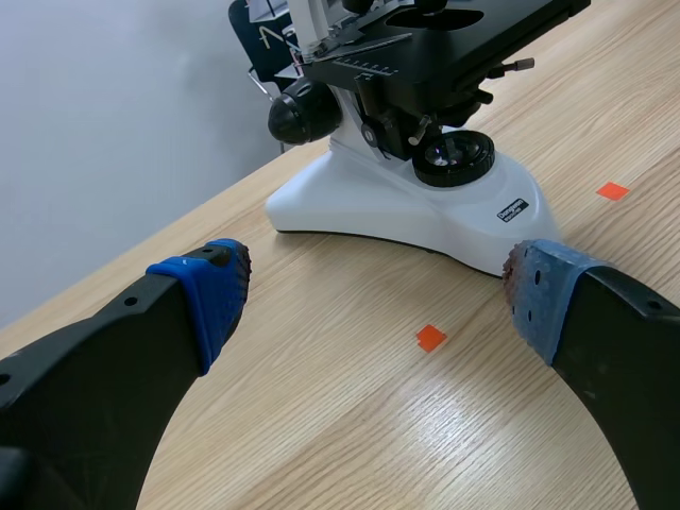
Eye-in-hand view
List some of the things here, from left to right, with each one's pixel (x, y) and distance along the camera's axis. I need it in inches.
white and black microscope: [394, 85], 9.3 in
orange tape piece: [429, 337], 12.8 in
orange tape piece: [613, 191], 14.5 in

